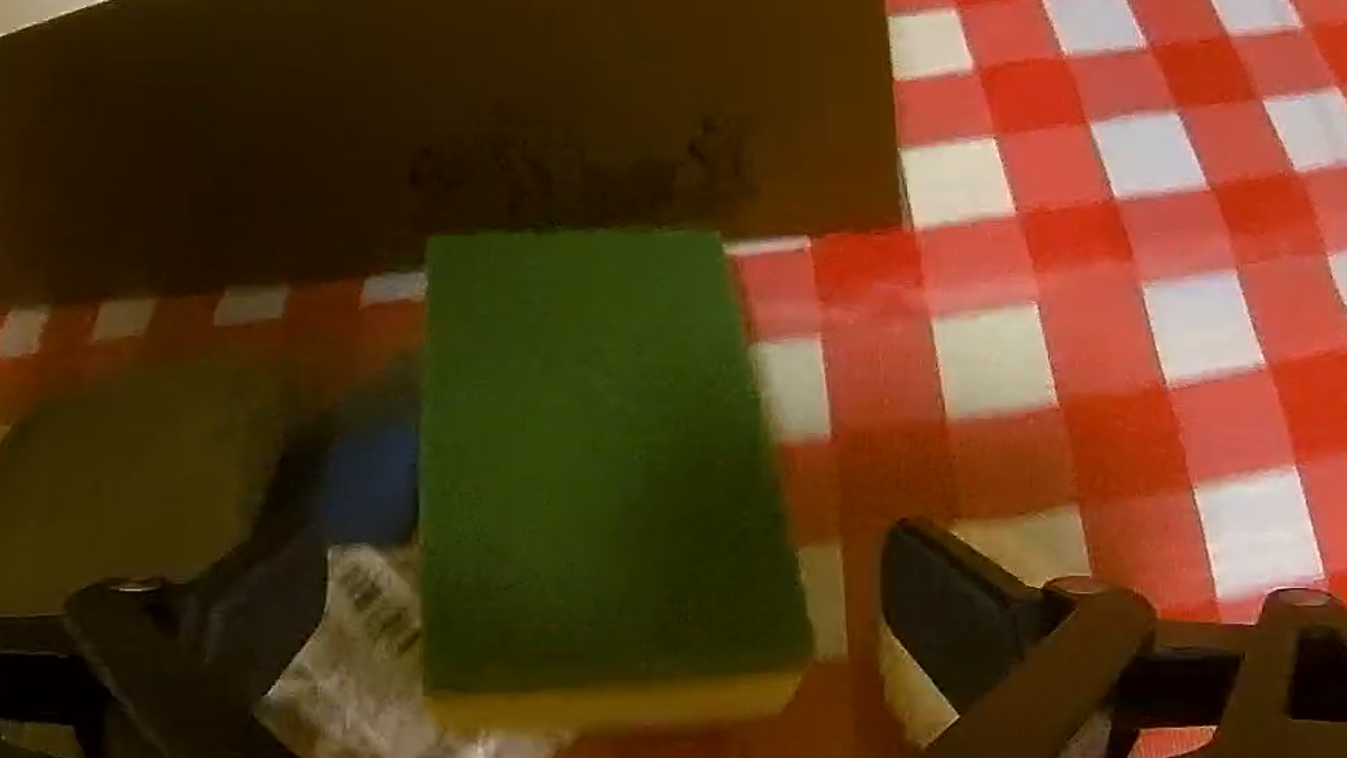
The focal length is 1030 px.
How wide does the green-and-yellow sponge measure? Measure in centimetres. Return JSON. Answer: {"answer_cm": 7.0}
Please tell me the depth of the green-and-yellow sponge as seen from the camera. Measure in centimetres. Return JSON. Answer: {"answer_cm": 19.3}
